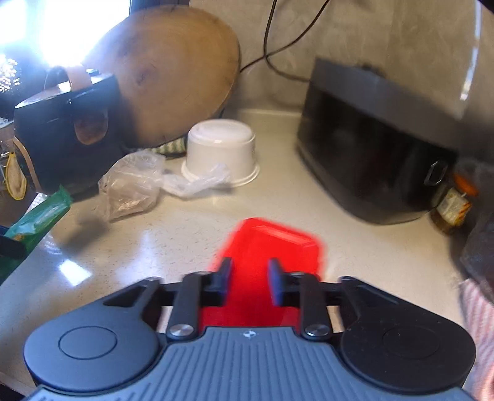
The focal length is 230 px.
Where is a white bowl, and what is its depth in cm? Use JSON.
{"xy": [218, 141], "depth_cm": 34.6}
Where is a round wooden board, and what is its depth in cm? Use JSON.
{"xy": [173, 59], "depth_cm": 36.1}
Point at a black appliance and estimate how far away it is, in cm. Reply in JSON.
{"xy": [379, 146], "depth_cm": 27.4}
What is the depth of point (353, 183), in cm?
33.0
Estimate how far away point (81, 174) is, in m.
0.267
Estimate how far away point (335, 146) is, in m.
0.347
